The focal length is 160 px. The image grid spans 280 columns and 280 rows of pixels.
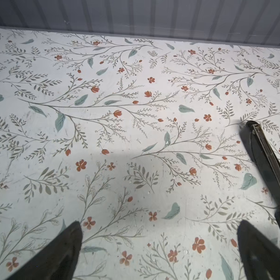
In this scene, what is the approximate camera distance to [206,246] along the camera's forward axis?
195 mm

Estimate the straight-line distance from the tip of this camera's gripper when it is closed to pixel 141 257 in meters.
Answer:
0.13

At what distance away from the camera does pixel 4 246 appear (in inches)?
8.29

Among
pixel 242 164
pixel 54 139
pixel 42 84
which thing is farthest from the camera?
pixel 42 84

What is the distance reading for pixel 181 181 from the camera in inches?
9.32

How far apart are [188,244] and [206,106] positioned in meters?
0.23

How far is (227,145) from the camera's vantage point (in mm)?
262

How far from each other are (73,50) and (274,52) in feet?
1.72

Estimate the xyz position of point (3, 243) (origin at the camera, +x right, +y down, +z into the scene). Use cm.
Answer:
(-16.3, 11.6, 21.2)

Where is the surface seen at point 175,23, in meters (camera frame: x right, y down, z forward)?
(0.099, -0.298, 0.423)

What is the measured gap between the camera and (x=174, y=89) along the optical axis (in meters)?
0.33

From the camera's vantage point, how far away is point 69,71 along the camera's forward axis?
0.35 metres

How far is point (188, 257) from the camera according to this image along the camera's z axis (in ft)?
0.63

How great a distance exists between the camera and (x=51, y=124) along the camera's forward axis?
11.53 inches

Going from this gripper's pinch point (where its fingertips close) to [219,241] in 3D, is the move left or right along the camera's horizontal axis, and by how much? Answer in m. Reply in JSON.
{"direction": "right", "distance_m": 0.095}

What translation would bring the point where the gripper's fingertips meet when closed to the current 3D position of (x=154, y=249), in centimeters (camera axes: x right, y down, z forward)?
(0.8, 7.9, 10.5)

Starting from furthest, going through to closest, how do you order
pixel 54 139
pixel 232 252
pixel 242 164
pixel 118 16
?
pixel 118 16 → pixel 54 139 → pixel 242 164 → pixel 232 252

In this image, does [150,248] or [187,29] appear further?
[187,29]

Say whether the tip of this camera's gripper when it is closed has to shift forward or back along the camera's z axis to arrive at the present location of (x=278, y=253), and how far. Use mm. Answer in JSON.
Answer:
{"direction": "back", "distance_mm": 33}

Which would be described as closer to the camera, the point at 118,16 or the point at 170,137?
the point at 170,137

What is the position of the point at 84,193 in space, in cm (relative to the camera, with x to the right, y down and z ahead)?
(-7.7, 7.1, 23.5)

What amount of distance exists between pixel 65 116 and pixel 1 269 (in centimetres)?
20.3

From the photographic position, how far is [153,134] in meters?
0.28

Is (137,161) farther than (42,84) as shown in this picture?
No

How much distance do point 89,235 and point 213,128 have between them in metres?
0.25

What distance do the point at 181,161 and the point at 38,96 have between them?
289 millimetres

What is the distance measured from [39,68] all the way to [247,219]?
465 mm
